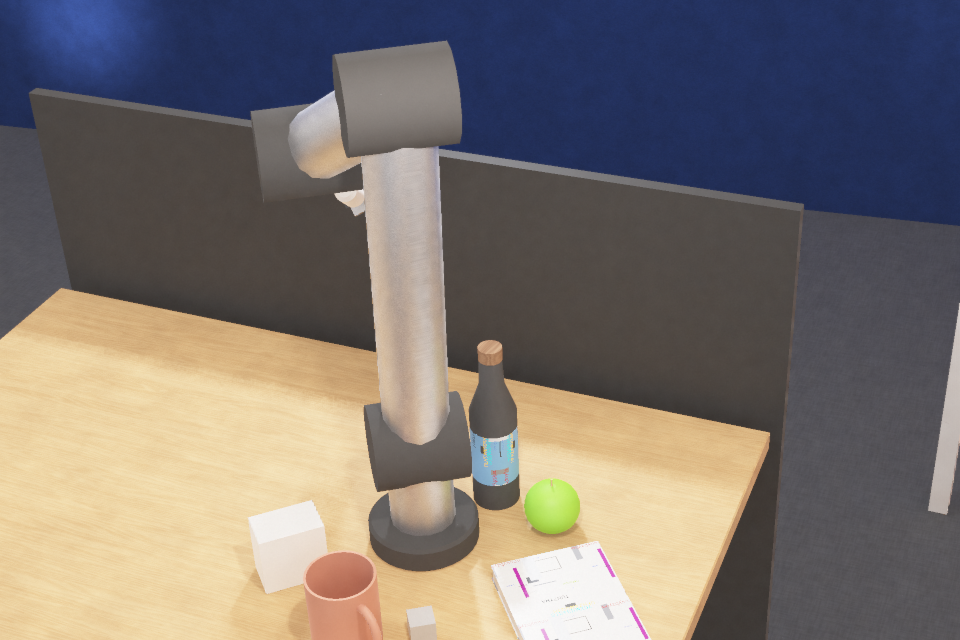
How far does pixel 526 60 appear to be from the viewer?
4.218 metres

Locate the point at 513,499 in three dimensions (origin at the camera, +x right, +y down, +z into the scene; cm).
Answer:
(4.3, 22.9, 195.5)

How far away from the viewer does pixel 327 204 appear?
86.70 inches

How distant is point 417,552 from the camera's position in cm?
184.4

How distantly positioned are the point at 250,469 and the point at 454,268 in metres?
0.404

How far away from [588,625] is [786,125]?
8.530 ft

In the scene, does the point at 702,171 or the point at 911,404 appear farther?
the point at 702,171

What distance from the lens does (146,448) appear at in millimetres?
2092

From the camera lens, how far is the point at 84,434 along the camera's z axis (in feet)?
6.972

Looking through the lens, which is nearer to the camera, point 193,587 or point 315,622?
point 315,622

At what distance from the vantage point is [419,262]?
63.75 inches

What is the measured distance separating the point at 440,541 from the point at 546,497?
0.140 m

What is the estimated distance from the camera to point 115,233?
7.867 feet

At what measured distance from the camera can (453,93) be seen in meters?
1.490

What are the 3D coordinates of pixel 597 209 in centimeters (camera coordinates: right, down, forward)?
(15.5, -14.6, 202.9)

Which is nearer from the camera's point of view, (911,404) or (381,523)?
(381,523)

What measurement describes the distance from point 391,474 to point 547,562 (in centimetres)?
22.0

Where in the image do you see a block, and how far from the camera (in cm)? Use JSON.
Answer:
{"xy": [421, 623], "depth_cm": 174.7}
